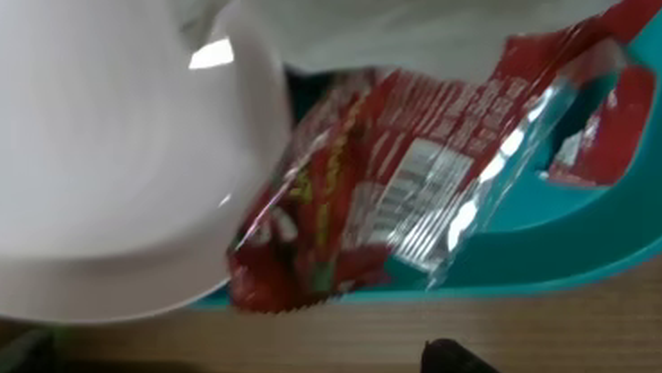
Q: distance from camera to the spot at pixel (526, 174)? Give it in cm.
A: From the viewpoint of this photo, the spot at pixel (526, 174) is 18.0 cm away.
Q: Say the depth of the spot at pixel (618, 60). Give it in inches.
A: The distance between the lens and the spot at pixel (618, 60) is 5.0 in.
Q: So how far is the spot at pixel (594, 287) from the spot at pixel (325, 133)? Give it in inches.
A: The distance of the spot at pixel (594, 287) from the spot at pixel (325, 133) is about 5.7 in.
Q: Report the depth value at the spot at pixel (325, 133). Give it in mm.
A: From where the picture was taken, the spot at pixel (325, 133) is about 123 mm away.
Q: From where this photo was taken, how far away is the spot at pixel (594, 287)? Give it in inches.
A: The spot at pixel (594, 287) lies at roughly 8.9 in from the camera.
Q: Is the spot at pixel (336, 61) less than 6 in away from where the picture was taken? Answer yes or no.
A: yes
